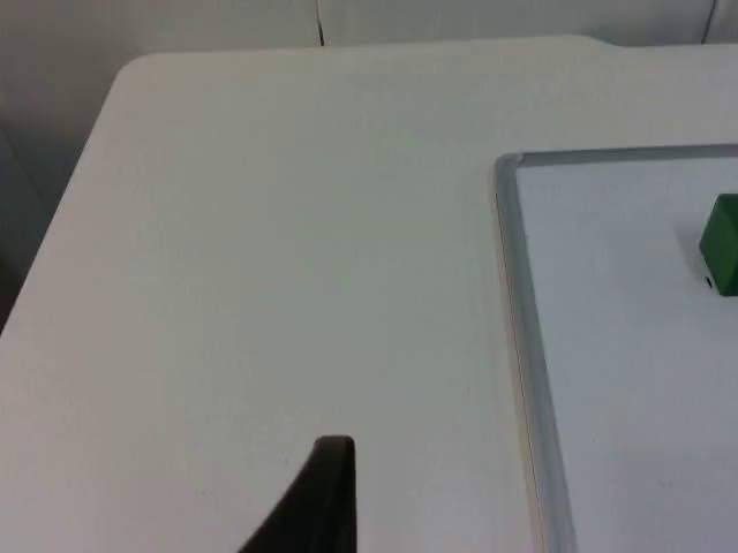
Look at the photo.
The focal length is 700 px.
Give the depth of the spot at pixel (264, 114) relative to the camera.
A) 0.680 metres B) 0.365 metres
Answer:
A)
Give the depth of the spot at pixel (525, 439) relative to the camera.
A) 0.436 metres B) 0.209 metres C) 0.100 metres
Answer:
A)
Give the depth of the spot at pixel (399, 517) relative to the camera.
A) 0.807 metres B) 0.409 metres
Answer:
B)
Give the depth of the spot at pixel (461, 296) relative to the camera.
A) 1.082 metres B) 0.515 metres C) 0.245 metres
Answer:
B)
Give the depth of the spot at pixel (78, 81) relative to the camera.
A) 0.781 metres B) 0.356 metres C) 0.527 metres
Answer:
A)
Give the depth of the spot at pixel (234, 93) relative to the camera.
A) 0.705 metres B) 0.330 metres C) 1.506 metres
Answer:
A)
